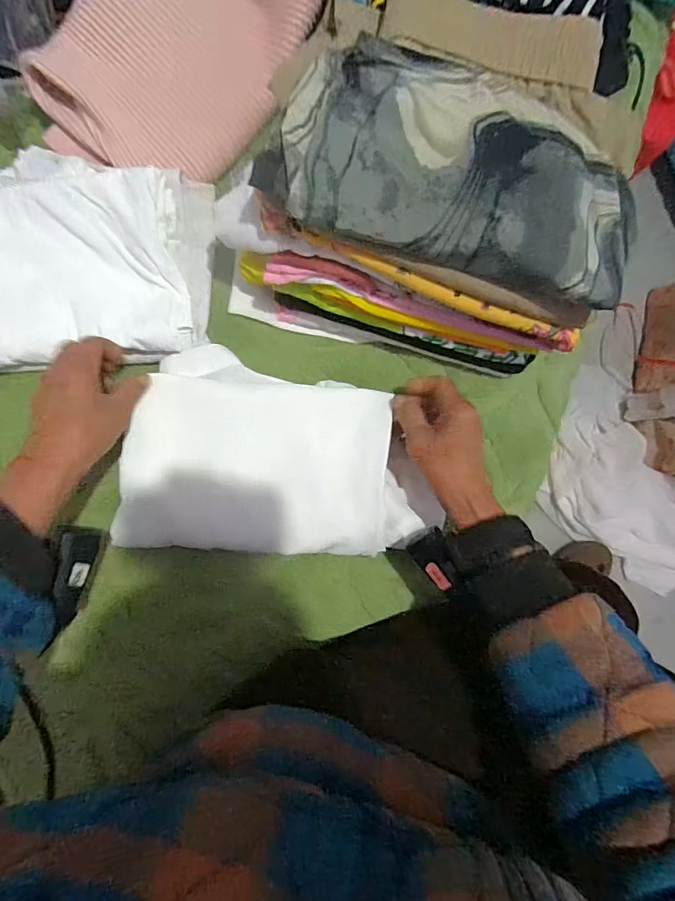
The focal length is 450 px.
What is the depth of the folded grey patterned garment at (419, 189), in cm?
31.3
